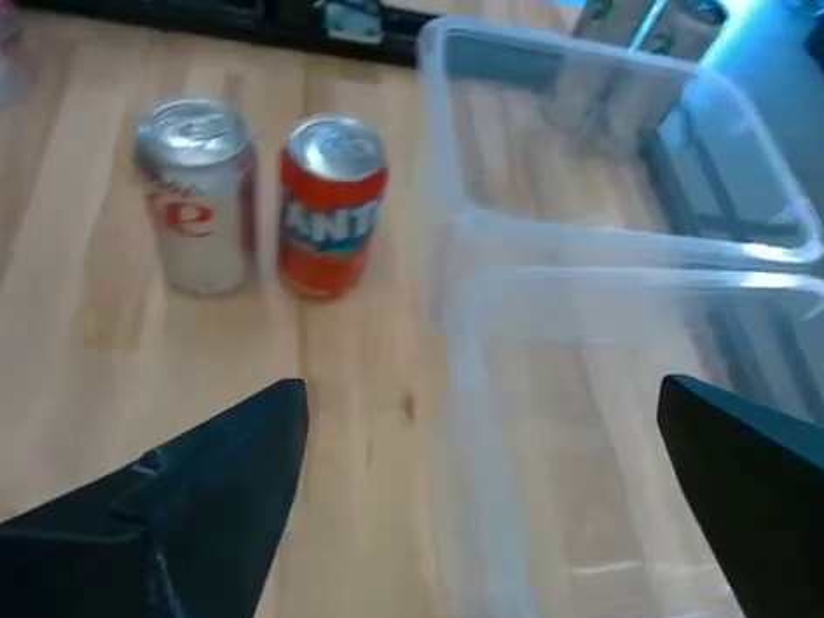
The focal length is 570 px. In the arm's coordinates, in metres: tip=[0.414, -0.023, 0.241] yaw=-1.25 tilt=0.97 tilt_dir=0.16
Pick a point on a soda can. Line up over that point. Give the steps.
Soda can: at (196, 154)
Spot straight below the gripper: (354, 592)
Gap right in the picture ~ -0.114 m
Gap up in the picture ~ 0.189 m
Picture right, in the arm's axes = (cos(yaw), sin(yaw)) = (cos(-1.25), sin(-1.25)) = (0.315, -0.949)
Picture up, in the arm's axes = (-sin(yaw), cos(yaw)) = (0.949, 0.315)
Move = gap right * picture right + gap up * picture up = -0.114 * (0.315, -0.949) + 0.189 * (0.949, 0.315) = (0.143, 0.168) m
Goal = tip + move = (0.414, -0.023) + (0.143, 0.168) = (0.557, 0.145) m
Distance to move = sqrt(0.143**2 + 0.168**2) = 0.221 m
Lined up before the move (within 0.02 m)? 0.221 >= 0.02, so no
